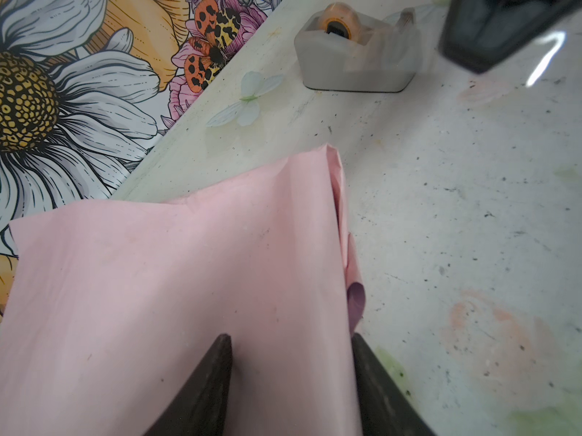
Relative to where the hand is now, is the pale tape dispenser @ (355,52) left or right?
right
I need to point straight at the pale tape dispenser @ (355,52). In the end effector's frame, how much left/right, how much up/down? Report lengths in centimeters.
right: 6.3, up: 10.8
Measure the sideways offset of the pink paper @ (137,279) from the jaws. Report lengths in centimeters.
left: 7.3
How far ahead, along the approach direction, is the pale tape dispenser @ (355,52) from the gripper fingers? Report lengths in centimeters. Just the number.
20.0
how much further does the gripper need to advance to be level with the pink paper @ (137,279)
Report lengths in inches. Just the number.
1.3
